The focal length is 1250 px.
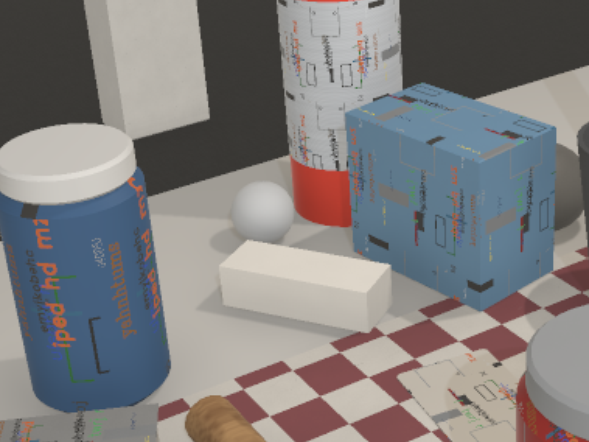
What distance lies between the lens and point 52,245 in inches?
23.51

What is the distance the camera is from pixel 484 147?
26.65 inches

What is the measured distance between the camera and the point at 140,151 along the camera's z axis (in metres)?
2.821

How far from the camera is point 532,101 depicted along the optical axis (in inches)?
38.55

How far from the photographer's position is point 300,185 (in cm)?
81.8

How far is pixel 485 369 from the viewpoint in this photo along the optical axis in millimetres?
651

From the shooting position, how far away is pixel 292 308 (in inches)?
27.98

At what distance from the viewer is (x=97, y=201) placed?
0.596 meters

